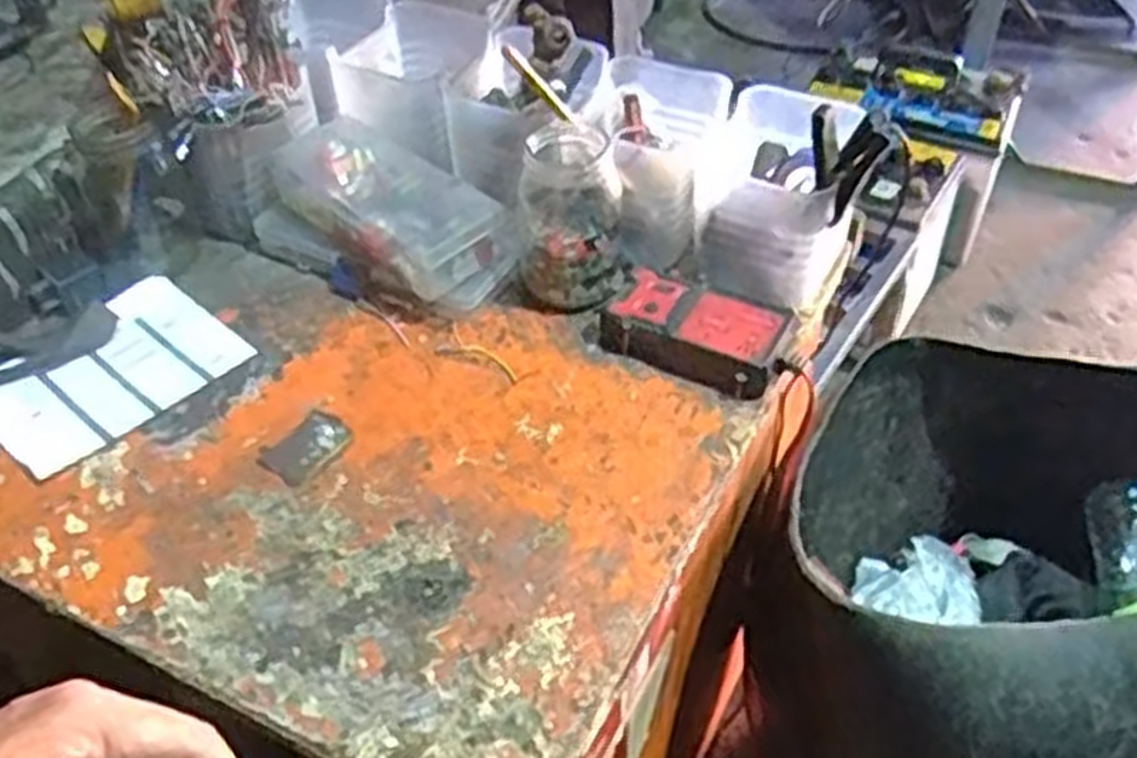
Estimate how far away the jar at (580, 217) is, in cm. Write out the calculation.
Opposite edges: (569, 124), (574, 313)
Physical span ~ 11.7 cm
Span in the image = sqrt((574 - 569)**2 + (313 - 124)**2) = 189 px
Focal length ~ 1080 px
Depth = focal length * physical span / span in the image = 1080 * 11.7 / 189 = 66.9 cm
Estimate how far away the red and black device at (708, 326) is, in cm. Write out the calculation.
Opposite edges: (605, 307), (780, 362)
Physical span ~ 11.0 cm
Span in the image = sqrt((780 - 605)**2 + (362 - 307)**2) = 183 px
Depth = focal length * physical span / span in the image = 1080 * 11.0 / 183 = 64.9 cm
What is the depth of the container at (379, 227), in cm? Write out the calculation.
Opposite edges: (274, 154), (505, 283)
Physical span ~ 17.4 cm
Span in the image = sqrt((505 - 274)**2 + (283 - 154)**2) = 265 px
Depth = focal length * physical span / span in the image = 1080 * 17.4 / 265 = 70.9 cm
